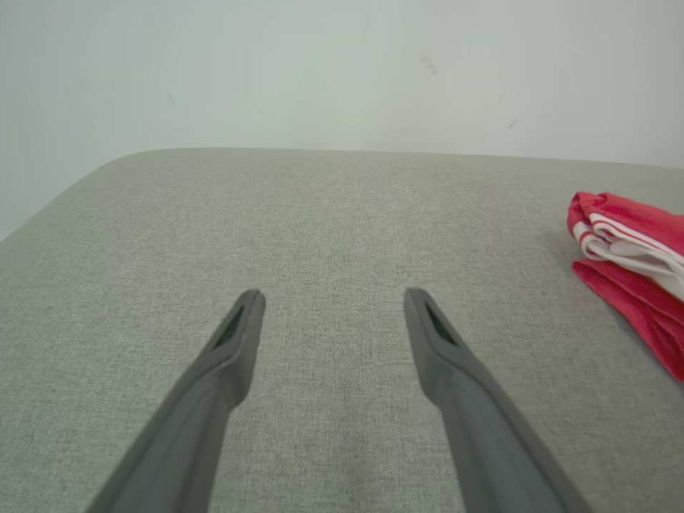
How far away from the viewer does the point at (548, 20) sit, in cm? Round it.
52 centimeters or so.

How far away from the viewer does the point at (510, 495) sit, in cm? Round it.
5 centimeters or so.

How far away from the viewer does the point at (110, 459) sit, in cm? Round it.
15 centimeters or so.

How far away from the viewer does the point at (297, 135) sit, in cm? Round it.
62 centimeters or so.

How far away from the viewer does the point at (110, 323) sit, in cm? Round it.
20 centimeters or so.

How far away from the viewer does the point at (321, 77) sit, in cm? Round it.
56 centimeters or so.

